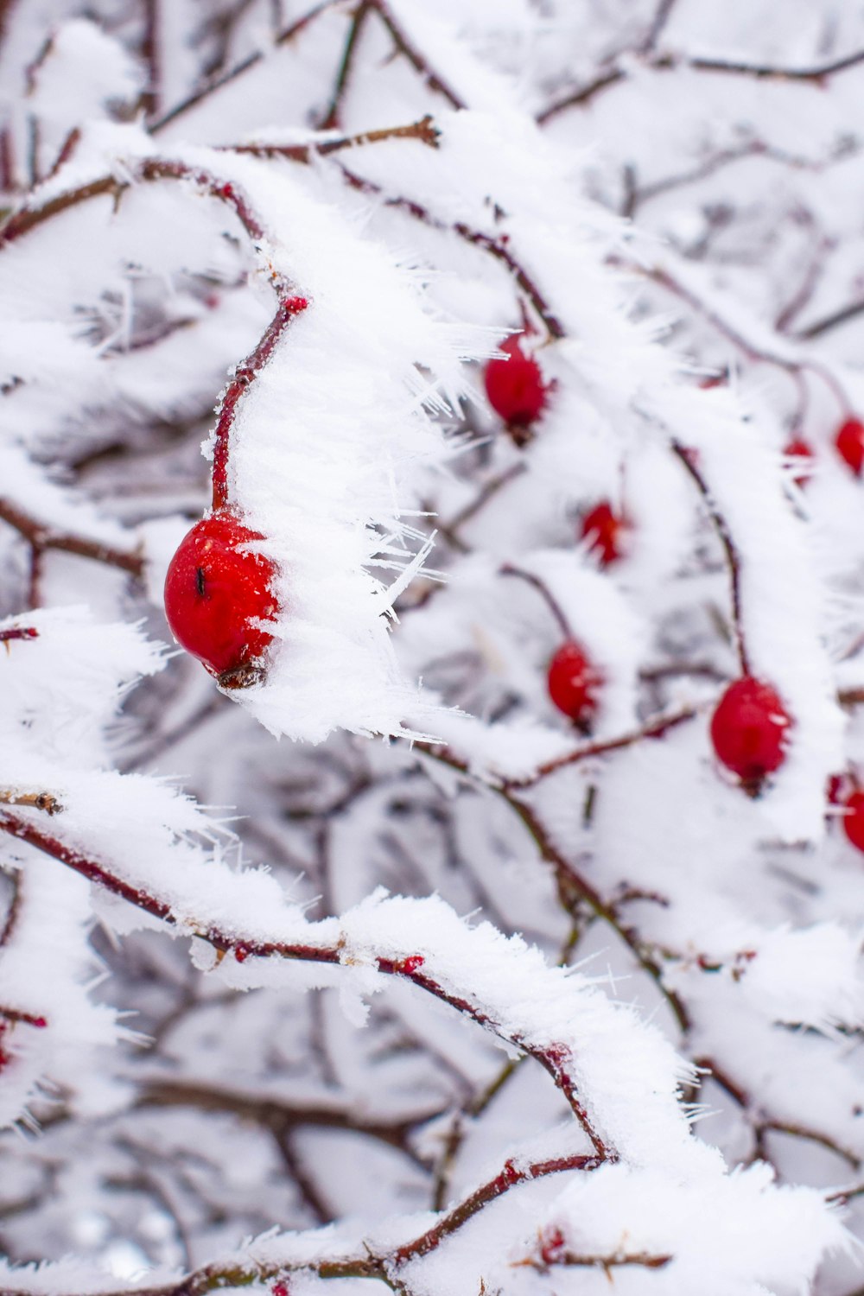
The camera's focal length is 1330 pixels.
**Question:** The berry stem at x=728, y=552 is how far from the camera?
**Answer:** 0.162m.

**Question:** The round red fruit at x=222, y=598: how long?
**Answer:** 0.015m.

**Question:** In this picture, how far from the camera is the round red fruit at x=222, y=598?
**Answer:** 0.111m.

